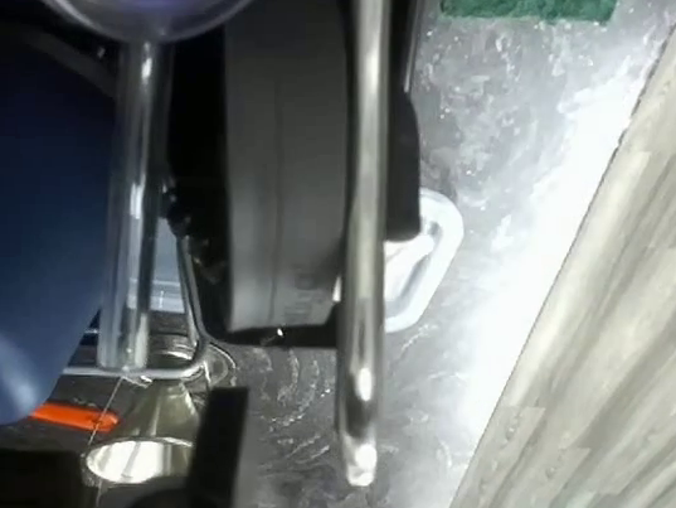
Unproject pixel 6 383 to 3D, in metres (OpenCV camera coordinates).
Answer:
(-0.096, 0.038, 0.266)

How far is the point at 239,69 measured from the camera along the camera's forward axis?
0.172m

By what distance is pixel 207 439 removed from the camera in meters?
0.133

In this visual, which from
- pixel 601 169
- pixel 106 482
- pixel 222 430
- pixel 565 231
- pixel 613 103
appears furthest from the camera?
pixel 106 482

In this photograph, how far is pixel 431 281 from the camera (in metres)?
0.557

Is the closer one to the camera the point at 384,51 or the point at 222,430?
the point at 222,430

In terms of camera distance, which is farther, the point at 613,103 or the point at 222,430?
the point at 613,103

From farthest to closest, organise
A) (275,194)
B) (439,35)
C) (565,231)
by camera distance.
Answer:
(565,231), (439,35), (275,194)

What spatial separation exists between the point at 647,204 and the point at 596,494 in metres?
2.120

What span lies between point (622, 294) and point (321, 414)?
1.717 meters

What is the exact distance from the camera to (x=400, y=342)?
25.99 inches

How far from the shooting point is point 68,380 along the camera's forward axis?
0.734 meters

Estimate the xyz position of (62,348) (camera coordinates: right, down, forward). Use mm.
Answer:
(-84, 29, 279)

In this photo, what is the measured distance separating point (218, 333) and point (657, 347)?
2.472m

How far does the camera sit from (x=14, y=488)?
86.3 cm

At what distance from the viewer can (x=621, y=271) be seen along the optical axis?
7.330 feet

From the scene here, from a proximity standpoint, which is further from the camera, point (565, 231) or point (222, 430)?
point (565, 231)

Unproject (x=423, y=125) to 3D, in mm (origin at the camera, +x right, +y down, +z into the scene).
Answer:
(42, -63, 463)

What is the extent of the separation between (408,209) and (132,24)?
0.068 m

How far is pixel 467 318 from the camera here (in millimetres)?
631

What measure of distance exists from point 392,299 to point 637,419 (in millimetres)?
2675

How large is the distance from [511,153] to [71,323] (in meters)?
0.272

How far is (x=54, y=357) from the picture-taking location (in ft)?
0.911
